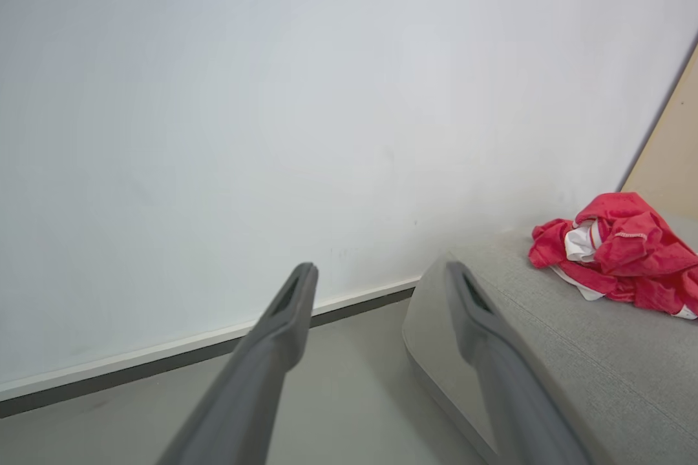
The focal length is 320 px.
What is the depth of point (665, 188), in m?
1.06
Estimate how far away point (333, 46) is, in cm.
48.8
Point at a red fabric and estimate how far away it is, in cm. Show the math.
Position in the image: (647, 272)
Edges: (613, 300), (652, 208)
Apparent size = sqrt((652 - 613)**2 + (300 - 208)**2) = 100 px
Real size ~ 13.9 cm
Depth = focal length * real size / apparent size = 320 * 13.9 / 100 = 44.5 cm
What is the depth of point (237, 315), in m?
0.65
